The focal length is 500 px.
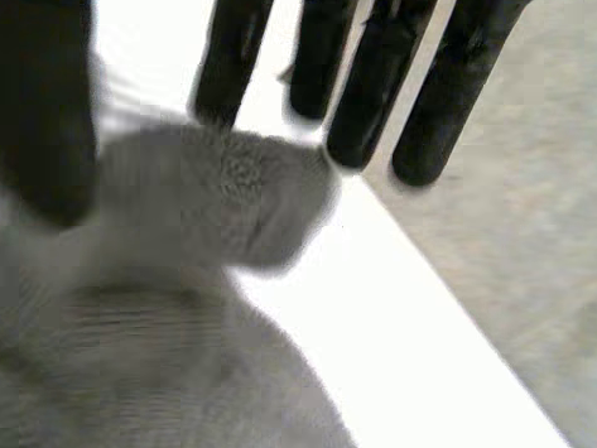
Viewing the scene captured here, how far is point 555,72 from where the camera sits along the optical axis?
91.8cm

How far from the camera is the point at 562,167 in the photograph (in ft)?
2.965

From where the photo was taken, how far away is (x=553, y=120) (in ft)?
3.004

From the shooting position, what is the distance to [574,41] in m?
0.904

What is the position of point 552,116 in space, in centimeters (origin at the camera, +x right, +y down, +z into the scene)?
(45.3, -19.3, 91.8)

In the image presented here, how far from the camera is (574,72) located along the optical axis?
90.1cm

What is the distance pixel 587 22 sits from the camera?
0.894m

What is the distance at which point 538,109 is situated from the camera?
932 millimetres

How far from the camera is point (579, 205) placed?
0.886m

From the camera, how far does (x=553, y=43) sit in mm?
923
